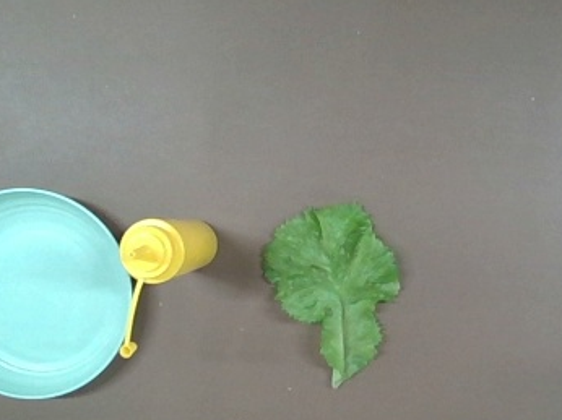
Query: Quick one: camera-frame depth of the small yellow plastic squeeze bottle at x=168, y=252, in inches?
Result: Approx. 17.5 in
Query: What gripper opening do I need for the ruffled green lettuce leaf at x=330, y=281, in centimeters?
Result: Approx. 11.1 cm
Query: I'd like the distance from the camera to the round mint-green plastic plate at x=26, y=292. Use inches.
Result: Approx. 23.7 in
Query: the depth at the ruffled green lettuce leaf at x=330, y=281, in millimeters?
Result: Approx. 584 mm
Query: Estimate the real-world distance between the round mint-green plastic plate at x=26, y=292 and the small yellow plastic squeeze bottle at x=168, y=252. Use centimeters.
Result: Approx. 23.9 cm
